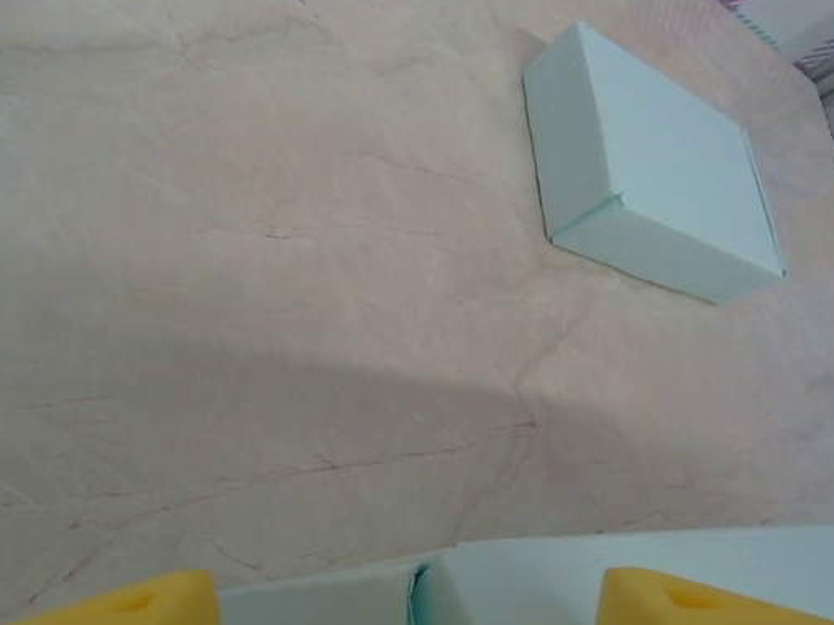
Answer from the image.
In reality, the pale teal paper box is 171 mm wide.
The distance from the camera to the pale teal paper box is 299 mm.
